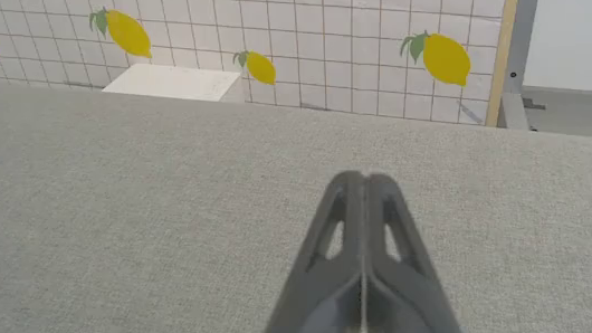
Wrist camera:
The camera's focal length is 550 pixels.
Input: How far would I have to move to get from the surface at (215, 117) to the surface at (208, 174) in a straight line in millimetres? Just the number.
Output: 92
Input: What is the depth value of the surface at (208, 174) in millimetres? Just the number.
Output: 386
Input: I want to know how far the surface at (215, 260) is from the camera. Measure in millimetres. Just the number.
Output: 317
Input: How much farther than the surface at (215, 117) is the surface at (540, 35) from the camera in millimetres? Just the number.
Output: 550
Input: I want to know how far the surface at (191, 13) is from the surface at (540, 35). Measure in millimetres. Just the number.
Output: 656
Input: From where the camera sits, does the surface at (191, 13) lie nearer than the surface at (561, 175)? Write 1 for yes and 0 for no.
Output: 0
